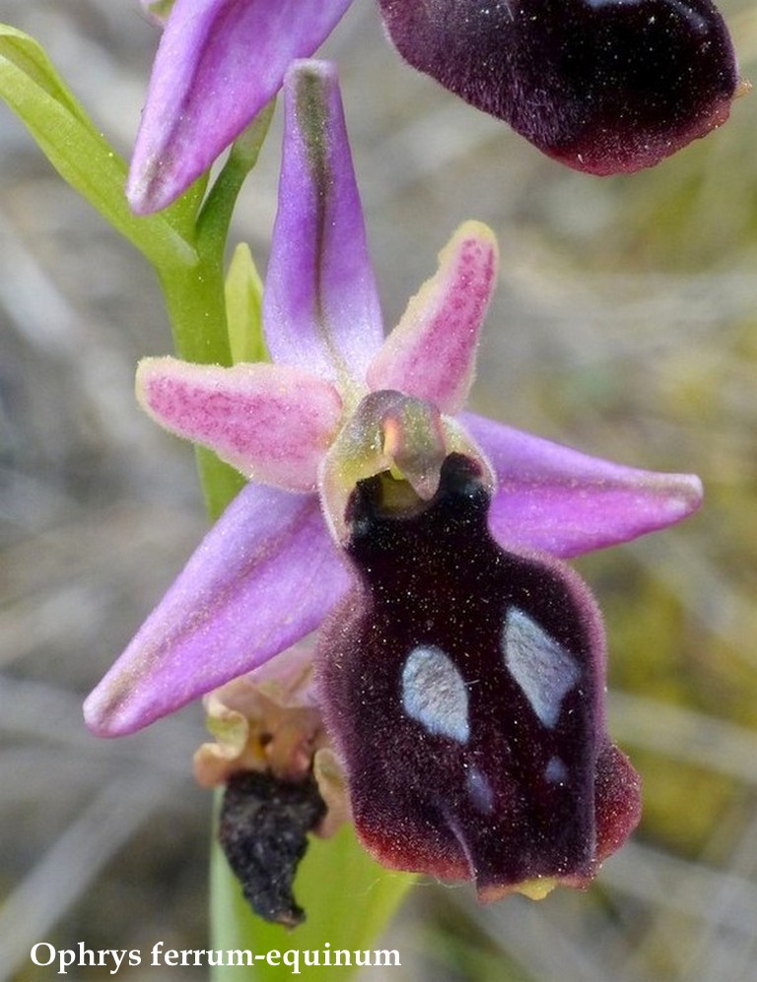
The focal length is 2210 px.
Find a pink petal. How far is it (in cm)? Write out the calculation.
Pixel: (319, 241)
Edges: (310, 64), (325, 377)
Size in the image = sqrt((325 - 310)**2 + (377 - 64)**2) = 313 px
Real size ~ 1.0 cm
Distance from the camera = focal length * real size / size in the image = 2210 * 1.0 / 313 = 7.1 cm
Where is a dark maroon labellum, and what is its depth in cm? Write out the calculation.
Pixel: (471, 698)
Edges: (384, 478), (530, 880)
Size in the image = sqrt((530 - 384)**2 + (880 - 478)**2) = 428 px
Real size ~ 1.3 cm
Distance from the camera = focal length * real size / size in the image = 2210 * 1.3 / 428 = 6.7 cm
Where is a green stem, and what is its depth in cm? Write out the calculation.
Pixel: (208, 294)
Edges: (208, 513), (270, 105)
Size in the image = sqrt((270 - 208)**2 + (513 - 105)**2) = 413 px
Real size ~ 1.4 cm
Distance from the camera = focal length * real size / size in the image = 2210 * 1.4 / 413 = 7.5 cm
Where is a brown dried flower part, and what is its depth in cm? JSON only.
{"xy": [274, 733], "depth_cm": 7.7}
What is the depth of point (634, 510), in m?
0.07
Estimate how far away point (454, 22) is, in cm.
6.9
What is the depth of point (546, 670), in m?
0.07
